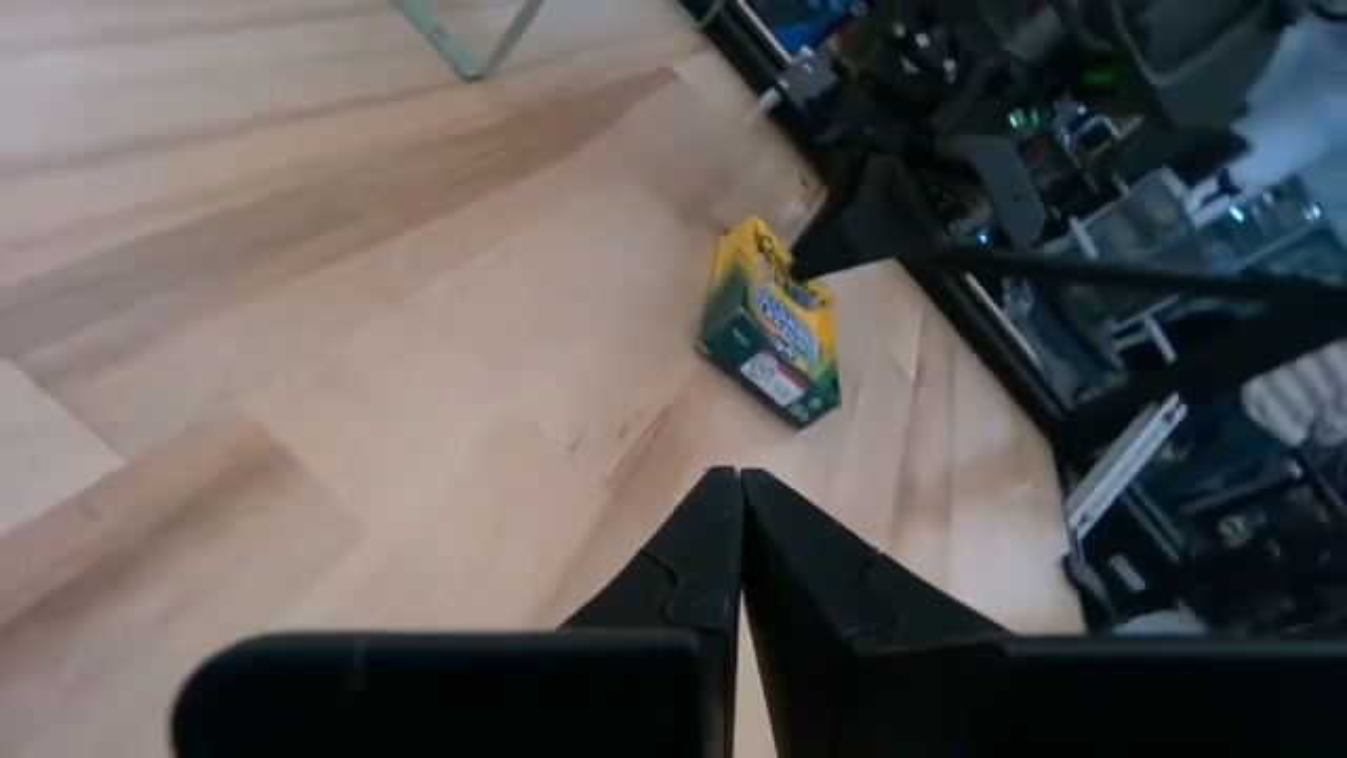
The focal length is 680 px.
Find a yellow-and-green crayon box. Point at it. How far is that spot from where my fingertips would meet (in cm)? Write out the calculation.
Where the fingertips would meet: at (742, 504), depth ≈ 11.0 cm
Yellow-and-green crayon box: at (769, 325), depth ≈ 32.0 cm
Forward = object depth − fingertip depth = 32.0 − 11.0 = 21.0 cm
Right of the fingertips ≈ 3.2 cm
Down from the fingertips ≈ -4.7 cm
Distance = √(forward² + right² + down²) = √(21.0² + 3.2² + (-4.7)²) = 21.8 cm
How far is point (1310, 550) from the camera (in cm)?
63.2
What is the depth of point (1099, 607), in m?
0.49
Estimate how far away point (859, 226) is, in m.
0.36
